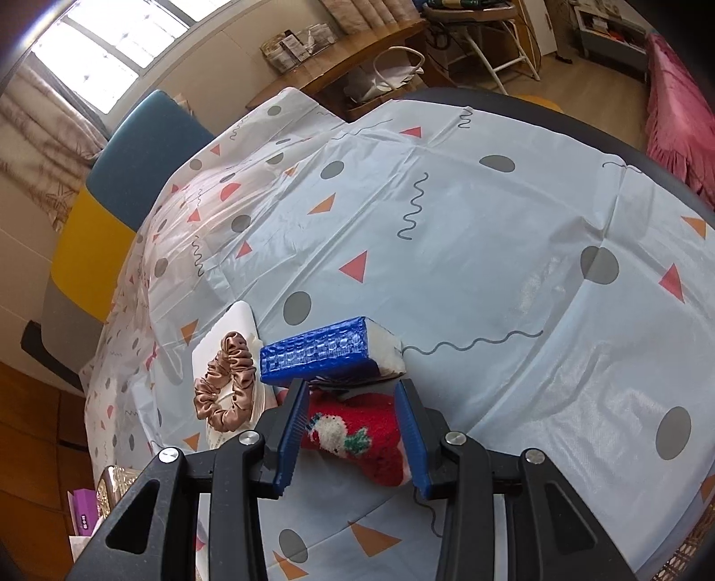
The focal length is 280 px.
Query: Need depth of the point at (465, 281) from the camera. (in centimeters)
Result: 16.7 centimeters
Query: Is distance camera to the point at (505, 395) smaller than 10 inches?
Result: Yes
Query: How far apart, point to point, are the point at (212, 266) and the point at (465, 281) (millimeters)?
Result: 298 millimeters
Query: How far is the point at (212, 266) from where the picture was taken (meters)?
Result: 0.319 meters
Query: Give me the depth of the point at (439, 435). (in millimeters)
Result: 81 millimeters
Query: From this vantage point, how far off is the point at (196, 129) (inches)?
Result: 22.7 inches
